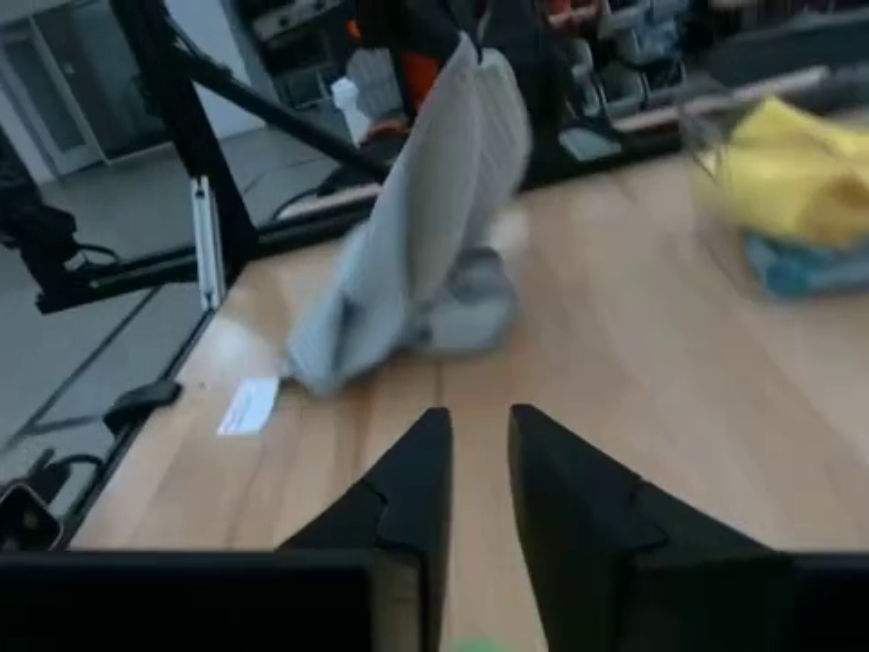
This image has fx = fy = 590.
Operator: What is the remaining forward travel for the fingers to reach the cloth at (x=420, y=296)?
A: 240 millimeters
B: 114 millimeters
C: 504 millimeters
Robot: A
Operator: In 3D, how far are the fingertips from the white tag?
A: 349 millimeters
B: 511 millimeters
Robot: A
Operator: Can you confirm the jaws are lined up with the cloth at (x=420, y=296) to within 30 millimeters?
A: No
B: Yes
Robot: A
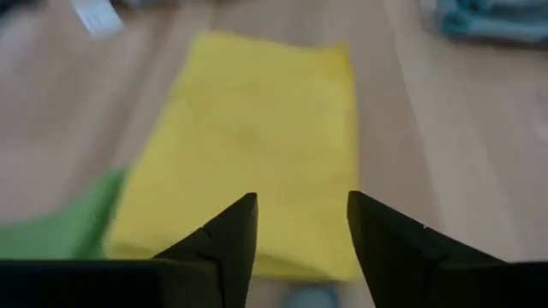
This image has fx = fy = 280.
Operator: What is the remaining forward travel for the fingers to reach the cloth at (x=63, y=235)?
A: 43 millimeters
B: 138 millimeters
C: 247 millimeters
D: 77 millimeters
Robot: A
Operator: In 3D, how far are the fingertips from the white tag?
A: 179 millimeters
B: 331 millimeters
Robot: B
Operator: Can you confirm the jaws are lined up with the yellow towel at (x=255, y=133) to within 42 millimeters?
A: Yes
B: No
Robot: A
